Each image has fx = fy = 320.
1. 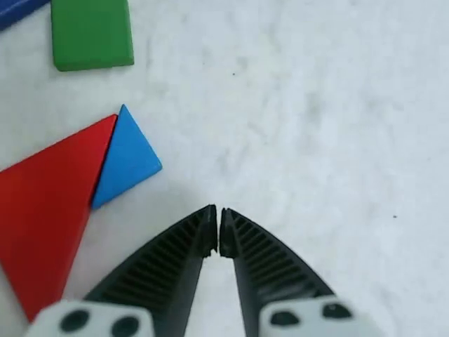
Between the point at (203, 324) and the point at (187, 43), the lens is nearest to the point at (203, 324).
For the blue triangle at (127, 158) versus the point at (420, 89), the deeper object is the point at (420, 89).
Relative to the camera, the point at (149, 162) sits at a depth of 7.5 inches.
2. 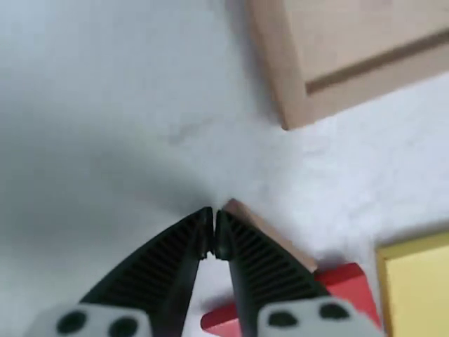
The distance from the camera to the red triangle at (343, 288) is 5.8 inches.
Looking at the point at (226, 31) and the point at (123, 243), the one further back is the point at (123, 243).
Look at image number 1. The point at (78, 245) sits 7.1 inches from the camera.
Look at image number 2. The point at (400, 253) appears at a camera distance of 5.9 inches.
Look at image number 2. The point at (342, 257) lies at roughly 6.1 inches from the camera.
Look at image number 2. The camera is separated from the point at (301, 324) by 2.9 inches.
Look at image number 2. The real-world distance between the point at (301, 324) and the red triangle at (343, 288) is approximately 3.4 inches.
